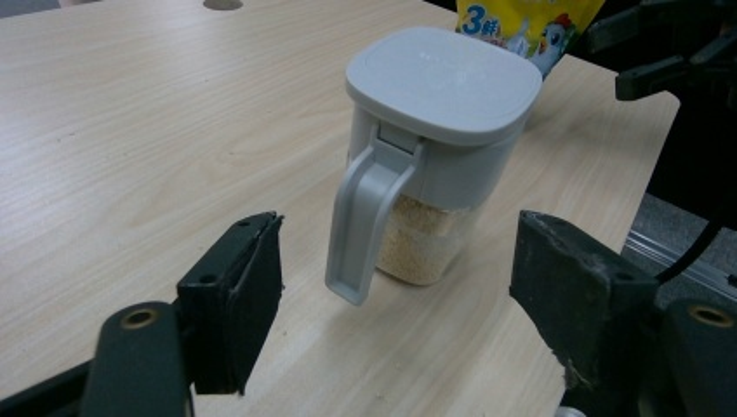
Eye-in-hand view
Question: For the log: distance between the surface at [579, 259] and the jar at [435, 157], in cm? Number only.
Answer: 8.1

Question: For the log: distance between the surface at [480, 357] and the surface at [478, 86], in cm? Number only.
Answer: 13.5

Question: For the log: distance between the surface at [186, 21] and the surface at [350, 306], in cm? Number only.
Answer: 40.9

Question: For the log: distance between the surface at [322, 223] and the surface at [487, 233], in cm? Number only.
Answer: 11.1

